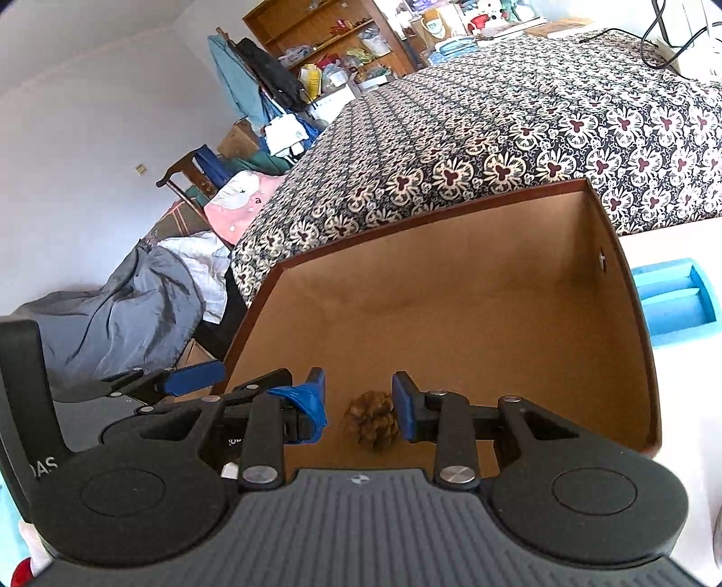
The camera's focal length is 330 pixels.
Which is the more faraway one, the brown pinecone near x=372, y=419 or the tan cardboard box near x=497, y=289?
tan cardboard box
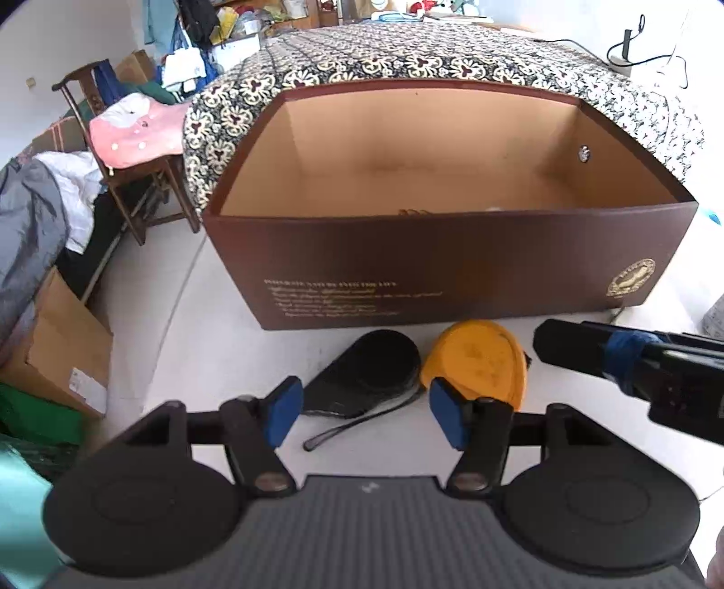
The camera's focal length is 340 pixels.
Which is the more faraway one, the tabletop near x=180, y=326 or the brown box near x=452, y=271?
tabletop
